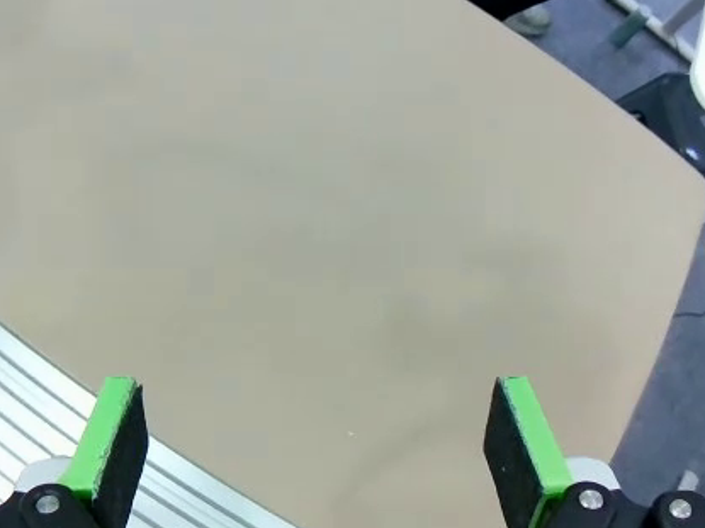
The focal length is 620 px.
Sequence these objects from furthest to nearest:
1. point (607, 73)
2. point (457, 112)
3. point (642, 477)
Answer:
point (607, 73), point (642, 477), point (457, 112)

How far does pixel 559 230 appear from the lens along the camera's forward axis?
655 millimetres

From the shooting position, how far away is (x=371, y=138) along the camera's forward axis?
0.632m

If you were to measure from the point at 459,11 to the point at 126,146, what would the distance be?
41.9 cm

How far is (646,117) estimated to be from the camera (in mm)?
1399

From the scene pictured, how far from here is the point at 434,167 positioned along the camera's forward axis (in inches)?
25.15

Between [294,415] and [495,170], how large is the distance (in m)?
0.332

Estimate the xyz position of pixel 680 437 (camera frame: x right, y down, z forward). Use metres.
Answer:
(1.001, 0.533, 1.639)

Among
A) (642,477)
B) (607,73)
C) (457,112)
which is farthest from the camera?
(607,73)

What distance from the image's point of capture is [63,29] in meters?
0.589

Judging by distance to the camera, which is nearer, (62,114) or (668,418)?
(62,114)

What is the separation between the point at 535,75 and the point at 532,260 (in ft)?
0.749

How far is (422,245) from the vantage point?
0.619 m

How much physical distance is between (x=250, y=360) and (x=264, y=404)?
4.3 cm

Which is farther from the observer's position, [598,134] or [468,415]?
[598,134]

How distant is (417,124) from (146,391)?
1.272 feet

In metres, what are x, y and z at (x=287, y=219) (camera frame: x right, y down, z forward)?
(-0.063, -0.043, 0.597)

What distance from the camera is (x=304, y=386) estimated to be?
569mm

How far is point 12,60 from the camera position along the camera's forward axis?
572 mm

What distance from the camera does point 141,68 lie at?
0.598 metres

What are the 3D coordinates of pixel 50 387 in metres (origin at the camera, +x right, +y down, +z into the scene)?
(-0.349, 0.150, 0.648)

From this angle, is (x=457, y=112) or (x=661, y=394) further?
(x=661, y=394)

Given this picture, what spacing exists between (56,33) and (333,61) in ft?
1.022
